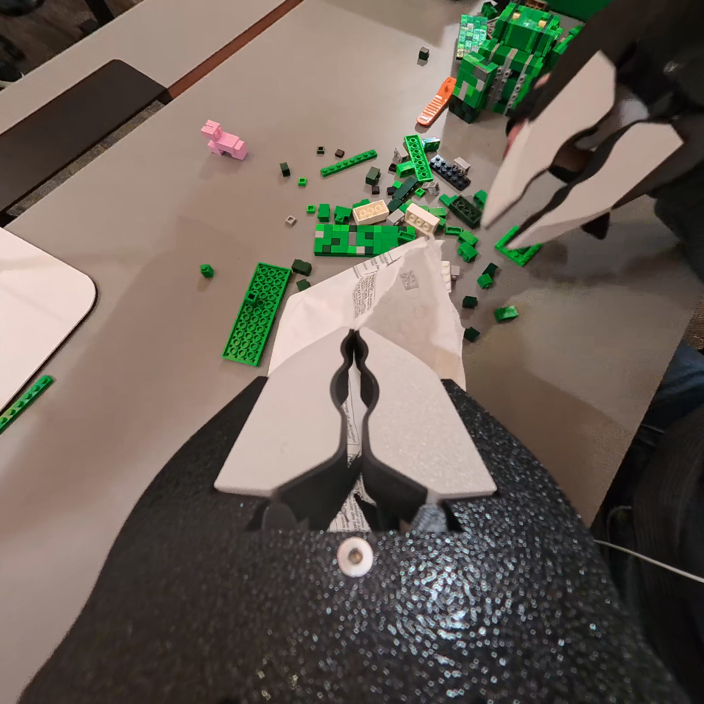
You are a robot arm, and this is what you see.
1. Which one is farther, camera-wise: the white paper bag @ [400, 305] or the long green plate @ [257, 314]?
The long green plate.
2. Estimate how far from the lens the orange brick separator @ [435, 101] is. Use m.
~0.338 m.
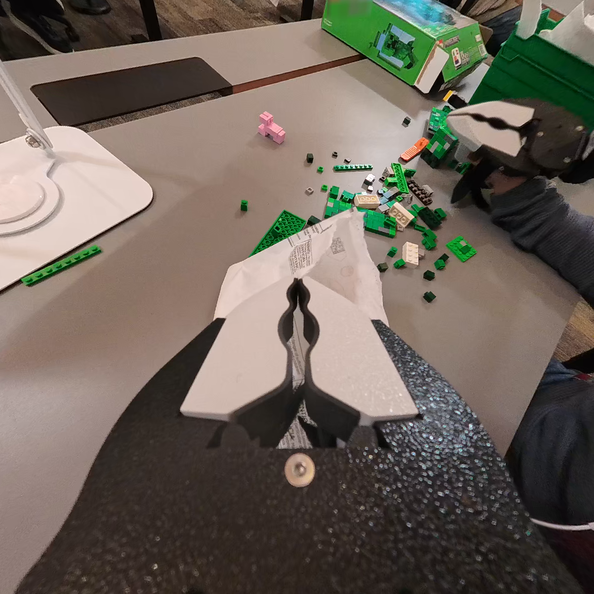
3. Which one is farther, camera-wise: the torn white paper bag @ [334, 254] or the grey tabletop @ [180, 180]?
The grey tabletop.
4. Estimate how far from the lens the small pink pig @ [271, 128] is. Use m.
~0.361 m.
